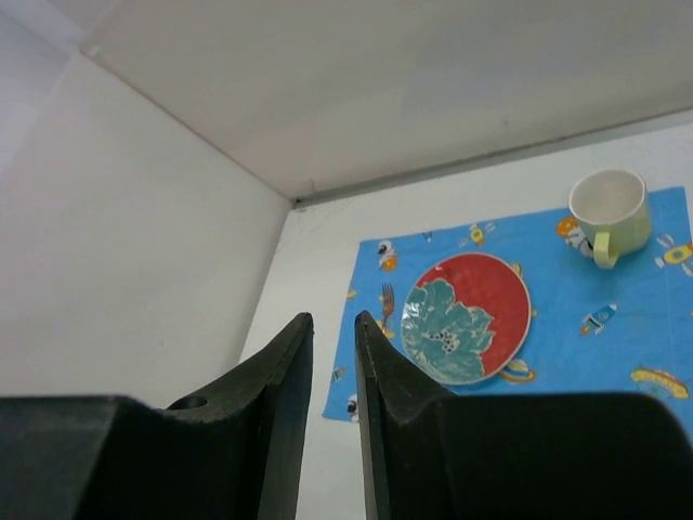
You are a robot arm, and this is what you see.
Taking depth into account, the spot at pixel (546,362) and the spot at pixel (221,151) are 83.7 cm apart.
Taking depth into account, the spot at pixel (479,347) and the spot at pixel (483,57) are 43.5 cm apart.
Taking depth into account, the spot at pixel (273,377) and the spot at pixel (347,263) are 82.5 cm apart.
In camera coordinates, the spot at pixel (675,276) has a depth of 52.7 cm.
Looking through the camera, the spot at pixel (273,377) is about 9.2 cm away.
Along the camera's viewing axis, the spot at pixel (546,362) is 57.6 cm out.
The spot at pixel (483,57) appears at a camera distance of 64.1 cm.
In the depth comparison of the spot at pixel (479,347) and the spot at pixel (221,151), the closer one is the spot at pixel (479,347).
